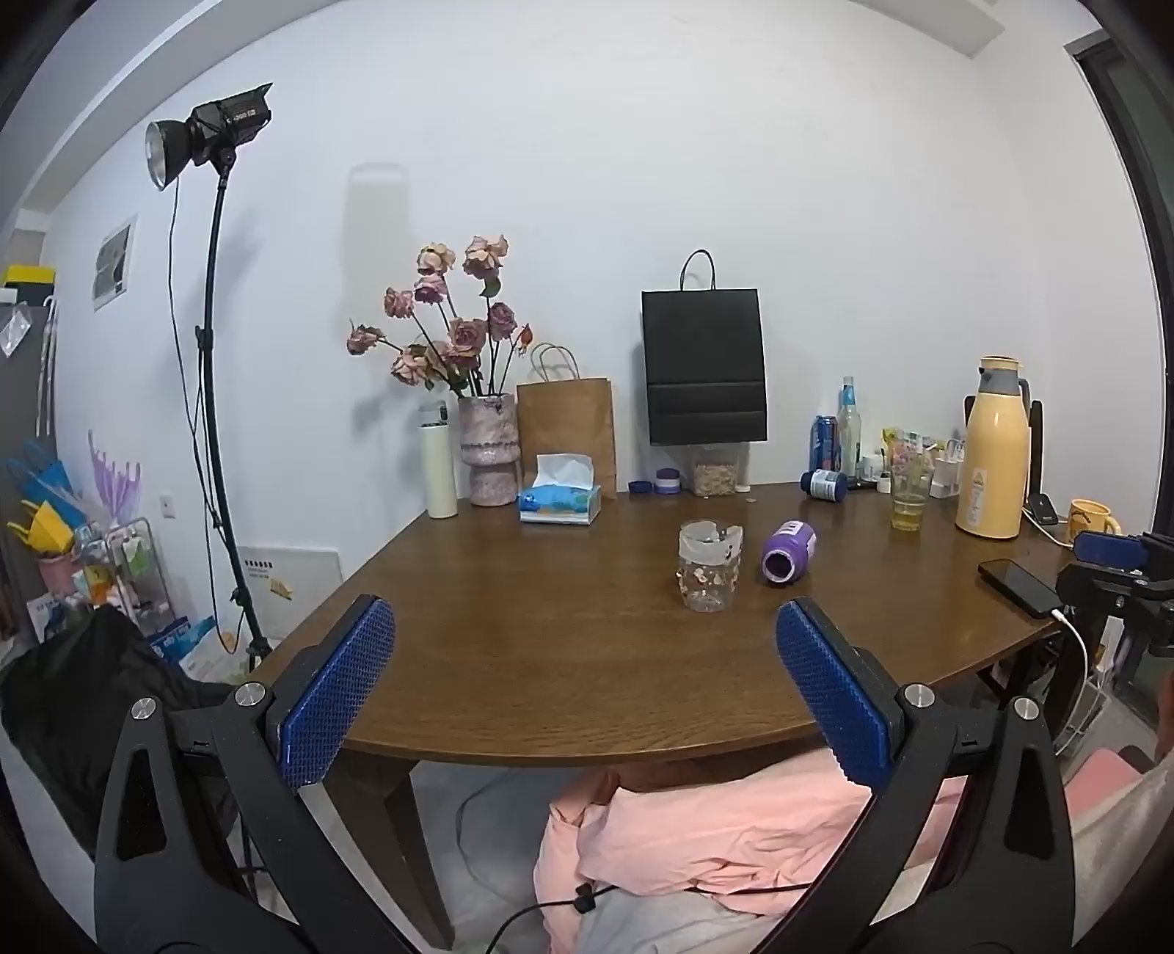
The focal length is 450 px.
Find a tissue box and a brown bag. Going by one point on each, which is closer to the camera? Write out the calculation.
Tissue box: pixel (560, 500), depth ~ 82.1 cm
Brown bag: pixel (567, 426), depth ~ 99.1 cm
Comparison: 82.1 < 99.1
Closer: tissue box
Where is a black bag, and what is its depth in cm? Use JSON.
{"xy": [705, 368], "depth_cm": 89.9}
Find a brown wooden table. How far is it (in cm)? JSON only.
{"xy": [558, 632], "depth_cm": 45.7}
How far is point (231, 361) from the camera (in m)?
1.024
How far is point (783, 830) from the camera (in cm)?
23.0
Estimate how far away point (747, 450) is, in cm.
105.7
